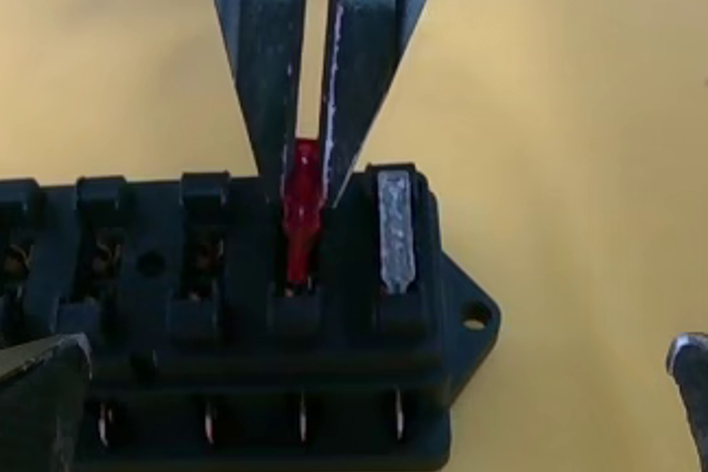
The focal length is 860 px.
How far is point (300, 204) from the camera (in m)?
0.12
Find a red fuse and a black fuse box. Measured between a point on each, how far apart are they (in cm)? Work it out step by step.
Red fuse: pixel (302, 202), depth: about 12.0 cm
Black fuse box: pixel (158, 320), depth: about 12.9 cm
Difference across the image: about 2.7 cm
Depth difference = 12.9 - 12.0 = 0.9 cm
Distance = sqrt(difference across the image^2 + depth difference^2) = sqrt(2.7^2 + 0.9^2) = 2.8 cm
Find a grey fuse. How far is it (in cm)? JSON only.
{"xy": [398, 228], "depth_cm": 12.9}
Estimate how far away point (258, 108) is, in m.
0.11
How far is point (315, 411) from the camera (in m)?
0.14
